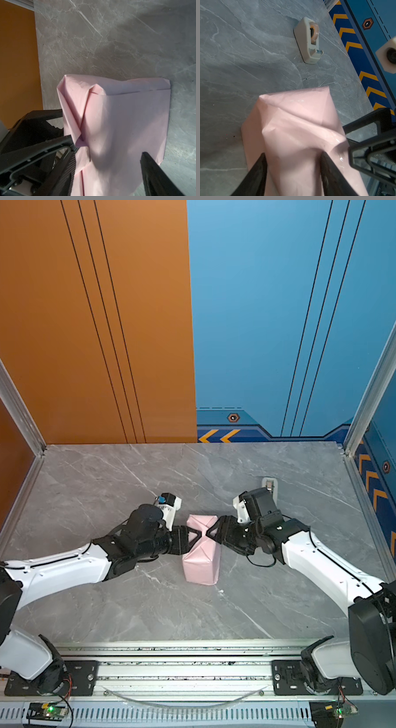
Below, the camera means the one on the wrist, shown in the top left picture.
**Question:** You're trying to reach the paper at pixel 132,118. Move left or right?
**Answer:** Right

